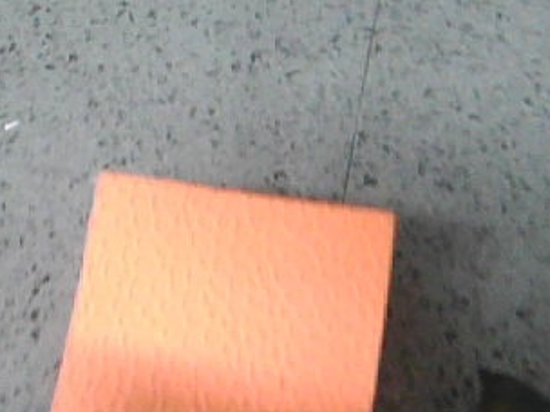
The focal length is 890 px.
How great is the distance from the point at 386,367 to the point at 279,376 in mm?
67

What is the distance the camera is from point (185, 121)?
249 mm

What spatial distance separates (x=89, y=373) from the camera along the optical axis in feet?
0.557

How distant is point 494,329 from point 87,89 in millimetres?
128

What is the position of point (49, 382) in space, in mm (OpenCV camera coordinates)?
(-59, 46, 228)

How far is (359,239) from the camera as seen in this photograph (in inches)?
7.02

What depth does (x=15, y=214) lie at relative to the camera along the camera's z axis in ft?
0.788

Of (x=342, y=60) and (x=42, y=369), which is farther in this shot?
(x=342, y=60)

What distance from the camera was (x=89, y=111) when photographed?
24.9 cm

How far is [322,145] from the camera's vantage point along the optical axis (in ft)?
0.811

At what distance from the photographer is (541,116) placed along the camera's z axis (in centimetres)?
25.0

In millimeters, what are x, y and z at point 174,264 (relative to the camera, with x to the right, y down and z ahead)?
(-20, 12, 177)

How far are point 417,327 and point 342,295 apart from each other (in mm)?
65

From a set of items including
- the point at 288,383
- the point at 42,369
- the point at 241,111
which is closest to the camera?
the point at 288,383

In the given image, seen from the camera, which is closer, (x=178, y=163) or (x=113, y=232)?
(x=113, y=232)

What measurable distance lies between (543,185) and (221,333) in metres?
0.113

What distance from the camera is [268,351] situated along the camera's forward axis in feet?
0.563

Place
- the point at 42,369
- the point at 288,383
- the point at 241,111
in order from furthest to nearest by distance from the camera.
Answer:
the point at 241,111 → the point at 42,369 → the point at 288,383

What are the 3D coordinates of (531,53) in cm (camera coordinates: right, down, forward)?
(7.0, -4.2, 25.6)

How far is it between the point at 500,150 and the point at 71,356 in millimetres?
133

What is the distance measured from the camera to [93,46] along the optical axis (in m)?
0.255

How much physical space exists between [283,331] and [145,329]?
27mm

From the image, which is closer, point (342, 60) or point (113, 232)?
point (113, 232)
